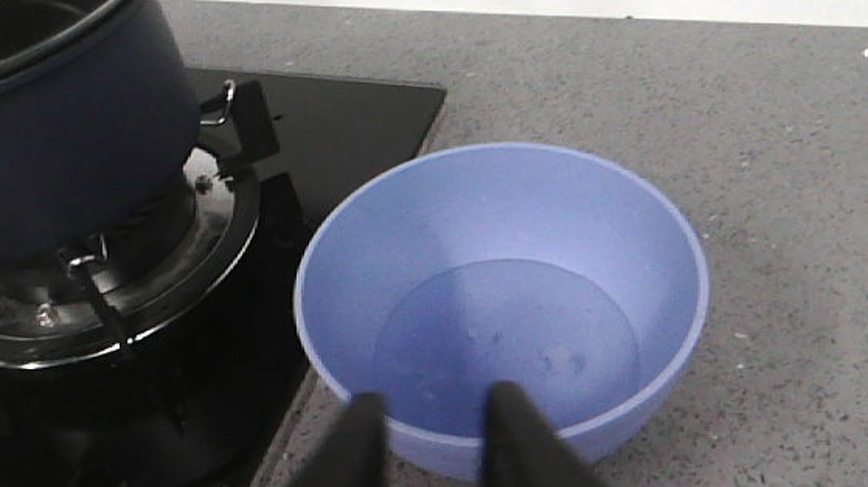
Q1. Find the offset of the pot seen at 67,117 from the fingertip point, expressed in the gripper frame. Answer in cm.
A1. 13.7 cm to the left, 1.2 cm up and 18.9 cm forward, gripper frame.

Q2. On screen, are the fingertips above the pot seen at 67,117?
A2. No.

